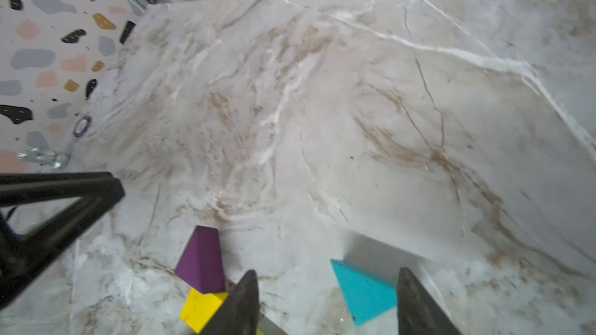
Input: Does the teal triangle near [368, 294] lie on the left-hand or right-hand side of the gripper?
Output: Going by the photo, right.
Input: Does the purple block near [199, 268] lie on the left-hand or right-hand side of the gripper?
Output: Going by the photo, left.
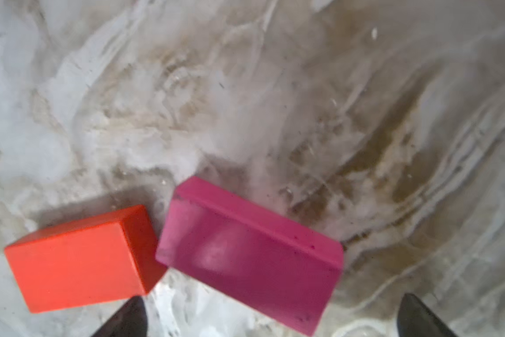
Input: Does the red block near [81, 262] lie on the left-hand or right-hand side of the gripper?
Output: Going by the photo, left.
